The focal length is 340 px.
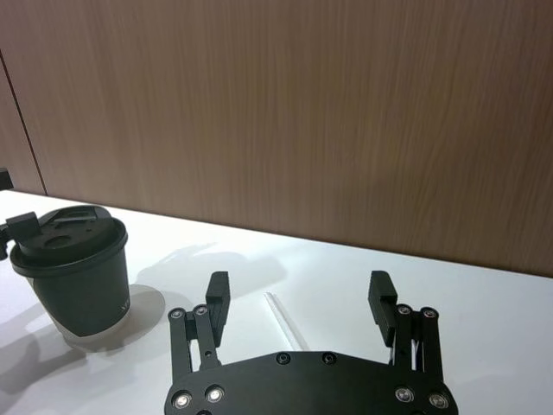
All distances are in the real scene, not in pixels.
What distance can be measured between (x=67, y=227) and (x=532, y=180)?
45.7 cm

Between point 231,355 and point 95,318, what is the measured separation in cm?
12.5

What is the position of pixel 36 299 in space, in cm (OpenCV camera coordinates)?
(-26.2, 10.0, 36.5)

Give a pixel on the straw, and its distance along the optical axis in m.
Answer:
(282, 319), 0.336 m

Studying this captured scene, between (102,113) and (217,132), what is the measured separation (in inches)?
7.53

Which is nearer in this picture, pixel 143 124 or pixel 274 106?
pixel 274 106

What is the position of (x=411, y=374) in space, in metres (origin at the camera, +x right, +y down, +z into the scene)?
(0.042, 0.053, 0.107)

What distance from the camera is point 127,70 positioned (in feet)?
1.500

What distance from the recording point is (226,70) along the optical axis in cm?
41.2

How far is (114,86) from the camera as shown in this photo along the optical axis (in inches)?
18.69

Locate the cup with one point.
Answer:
(74, 275)

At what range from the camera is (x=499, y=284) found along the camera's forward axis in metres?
0.382

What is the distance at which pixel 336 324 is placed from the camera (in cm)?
33.1

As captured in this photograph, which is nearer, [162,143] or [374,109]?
[374,109]

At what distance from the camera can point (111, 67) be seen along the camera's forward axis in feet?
1.522

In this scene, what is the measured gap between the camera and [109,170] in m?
0.546

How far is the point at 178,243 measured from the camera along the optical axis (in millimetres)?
471

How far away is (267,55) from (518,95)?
0.262 m

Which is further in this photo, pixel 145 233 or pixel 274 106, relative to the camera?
pixel 145 233
